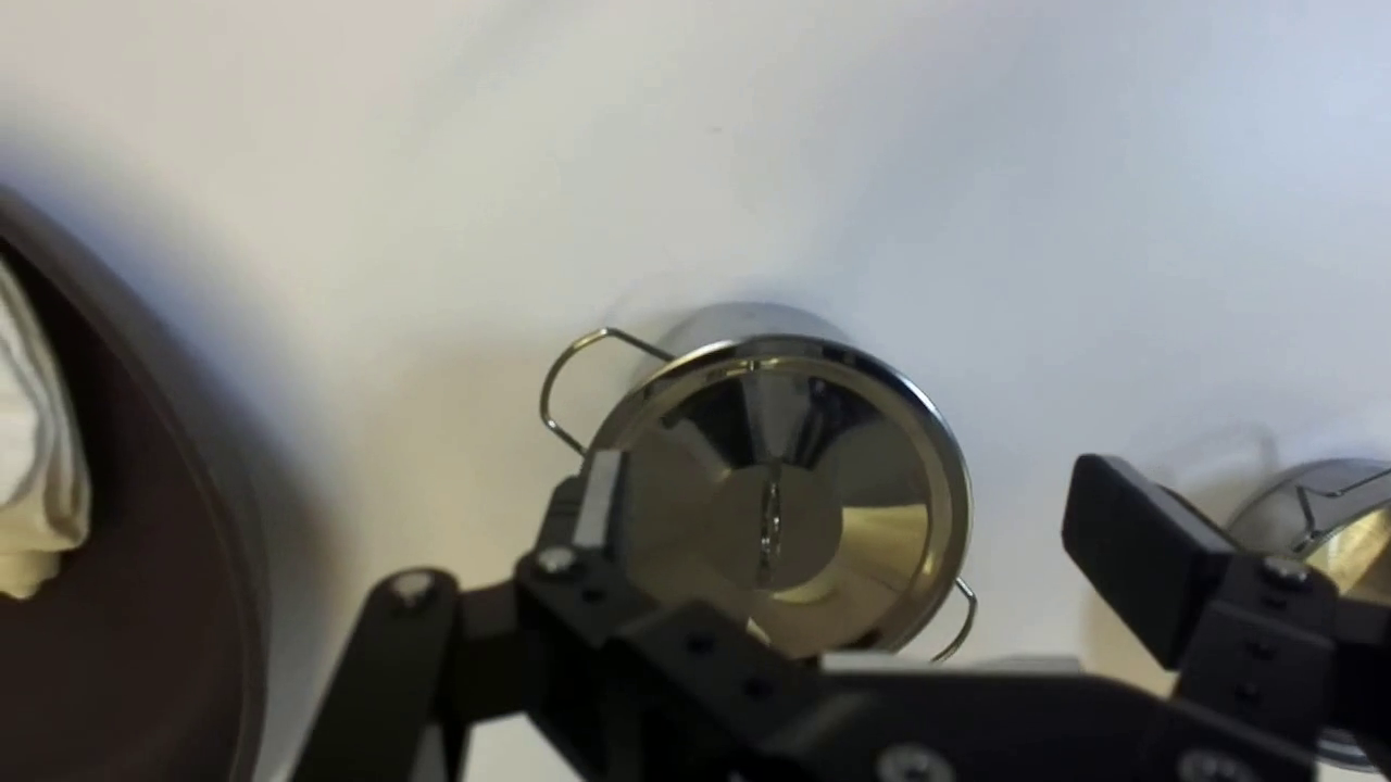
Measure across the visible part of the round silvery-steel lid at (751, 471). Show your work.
True size ≈ 9.3 cm
Edge pixels: (612, 412), (962, 562)
Size in pixels = √((962 − 612)² + (562 − 412)²) = 381 px
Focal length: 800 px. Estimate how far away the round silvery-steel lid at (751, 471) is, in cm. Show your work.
Depth = focal length × true size / size in pixels = 800 × 9.3 / 381 = 19.5 cm
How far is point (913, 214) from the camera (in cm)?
24.2
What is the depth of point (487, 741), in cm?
30.1
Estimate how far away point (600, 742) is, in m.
0.11
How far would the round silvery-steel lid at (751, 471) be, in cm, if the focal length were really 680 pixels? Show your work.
Depth = focal length × true size / size in pixels = 680 × 9.3 / 381 = 16.6 cm
